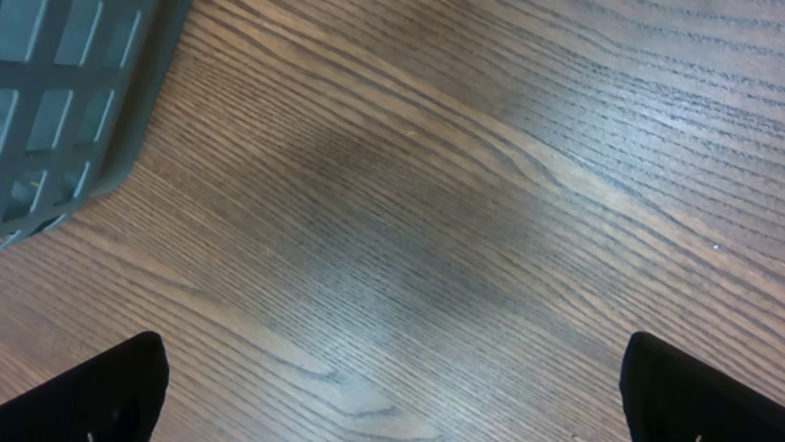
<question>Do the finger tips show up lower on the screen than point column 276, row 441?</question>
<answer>No.</answer>
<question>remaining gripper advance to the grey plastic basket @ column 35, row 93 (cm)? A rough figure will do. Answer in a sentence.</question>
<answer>The forward distance from the fingertips along the gripper's axis to the grey plastic basket @ column 35, row 93 is 8cm.</answer>
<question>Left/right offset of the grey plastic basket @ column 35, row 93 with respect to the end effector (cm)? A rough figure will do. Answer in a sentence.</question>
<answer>For the fingers to line up with the grey plastic basket @ column 35, row 93, the hand should shift 12cm to the left.</answer>
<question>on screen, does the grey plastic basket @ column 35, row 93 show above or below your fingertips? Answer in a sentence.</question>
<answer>The grey plastic basket @ column 35, row 93 appears above the fingertips in the photo.</answer>
